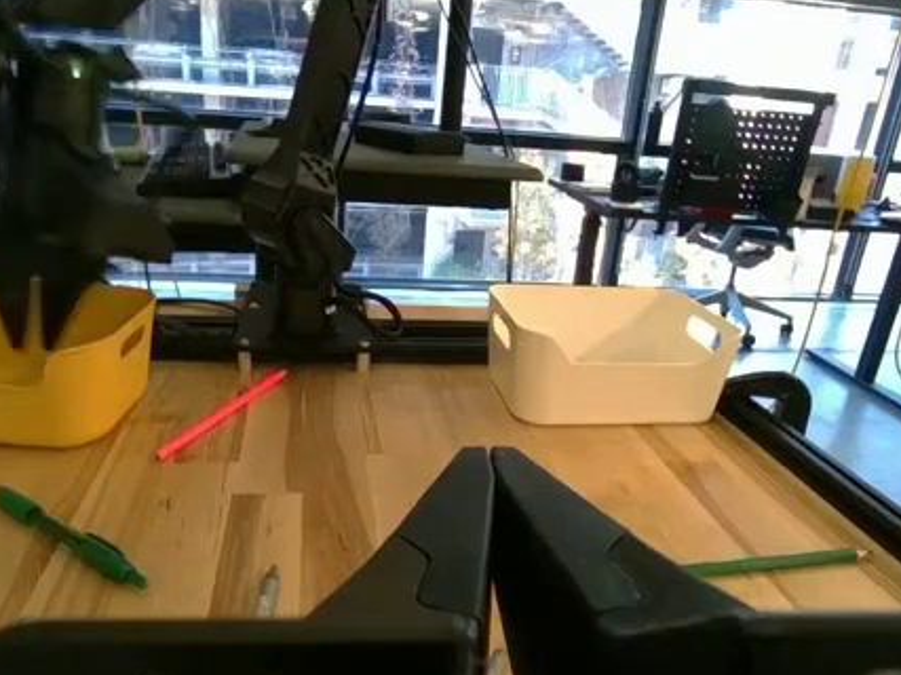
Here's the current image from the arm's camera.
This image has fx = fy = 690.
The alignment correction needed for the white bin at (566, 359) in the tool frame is 3.7 in right and 5.2 in down.
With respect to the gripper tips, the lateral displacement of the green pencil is 9.4 in right.
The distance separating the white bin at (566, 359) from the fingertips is 16.9 in.
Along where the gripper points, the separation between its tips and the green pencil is 9.7 in.
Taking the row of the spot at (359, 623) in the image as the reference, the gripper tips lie above it.
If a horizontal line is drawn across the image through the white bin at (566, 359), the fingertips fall below it.
